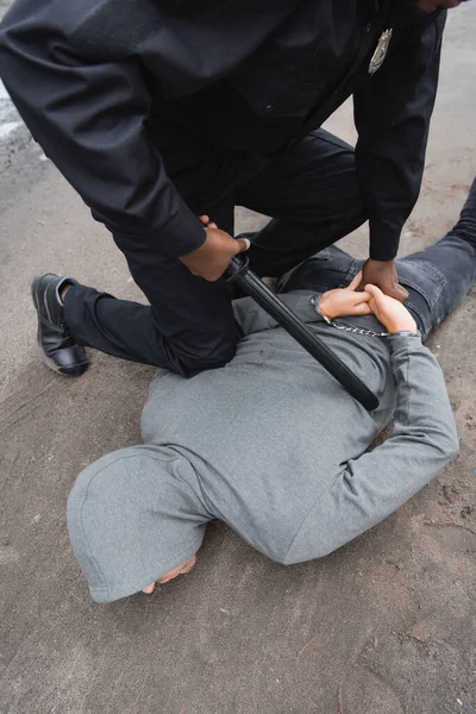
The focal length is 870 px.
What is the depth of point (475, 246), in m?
2.084
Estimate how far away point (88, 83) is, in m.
1.275
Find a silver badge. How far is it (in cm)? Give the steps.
Location: (380, 51)
Opposite edges: (371, 73), (390, 29)
Apparent span = √((390 − 371)² + (73 − 29)²) = 48 px
Physical span ≈ 8.1 cm
Distance = focal length × physical span / apparent span = 870 × 8.1 / 48 = 146.8 cm
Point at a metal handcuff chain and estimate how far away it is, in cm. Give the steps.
Location: (343, 324)
Opposite edges: (311, 304), (390, 336)
Apparent span = √((390 − 311)² + (336 − 304)²) = 85 px
Physical span ≈ 18.3 cm
Distance = focal length × physical span / apparent span = 870 × 18.3 / 85 = 187.3 cm
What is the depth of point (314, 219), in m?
1.987
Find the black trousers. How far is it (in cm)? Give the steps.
Location: (273, 251)
Opposite edges: (104, 351), (349, 146)
Apparent span = √((349 − 104)² + (351 − 146)²) = 319 px
Physical span ≈ 71.0 cm
Distance = focal length × physical span / apparent span = 870 × 71.0 / 319 = 193.6 cm
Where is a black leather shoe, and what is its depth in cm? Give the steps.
Location: (56, 326)
Opposite edges: (43, 274), (69, 375)
Apparent span = √((69 − 43)² + (375 − 274)²) = 104 px
Physical span ≈ 24.8 cm
Distance = focal length × physical span / apparent span = 870 × 24.8 / 104 = 207.5 cm
